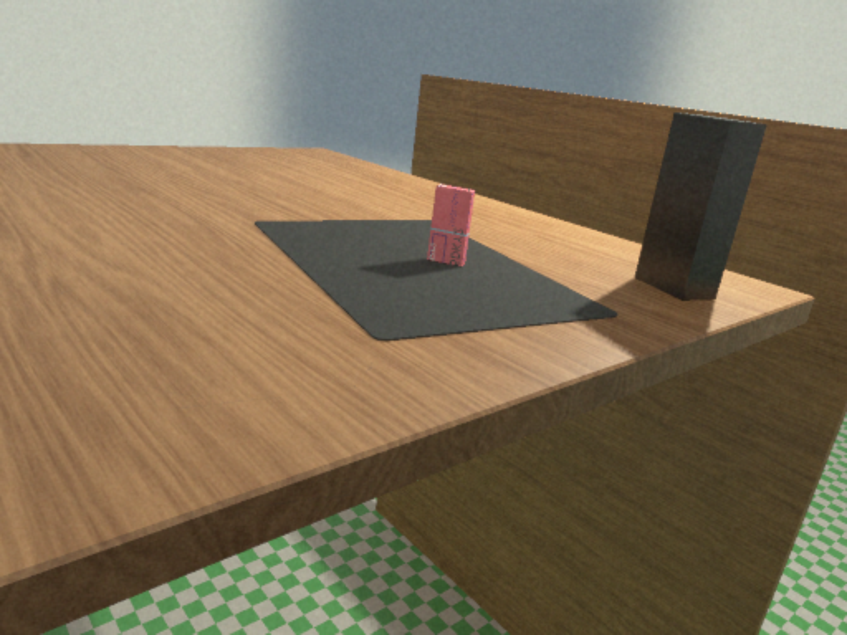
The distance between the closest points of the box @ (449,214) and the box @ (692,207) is 16.2 cm.
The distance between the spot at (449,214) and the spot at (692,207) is 20.1 cm.
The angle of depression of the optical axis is 21 deg.
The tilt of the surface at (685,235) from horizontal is 90 deg.
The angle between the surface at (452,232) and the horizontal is 90 deg.
